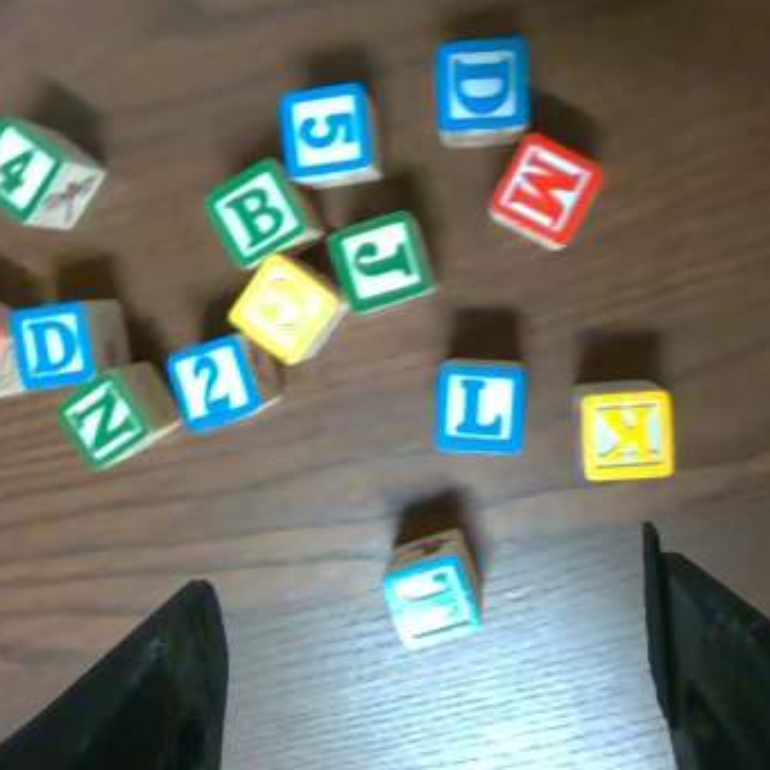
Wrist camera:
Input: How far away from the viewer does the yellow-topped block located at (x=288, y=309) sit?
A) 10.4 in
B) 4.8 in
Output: A
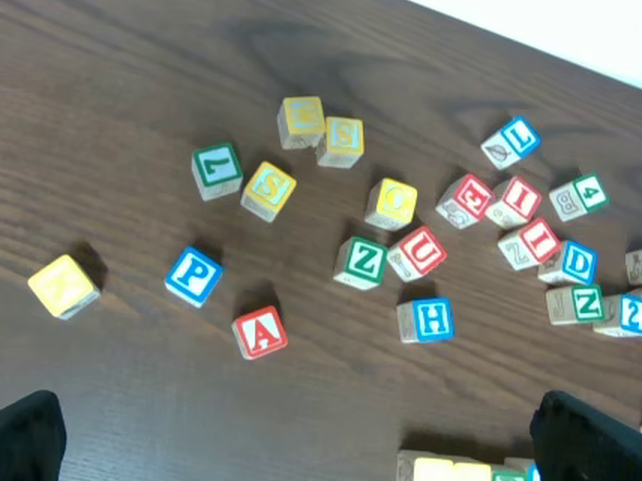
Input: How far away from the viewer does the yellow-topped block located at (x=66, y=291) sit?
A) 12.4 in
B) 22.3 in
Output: A
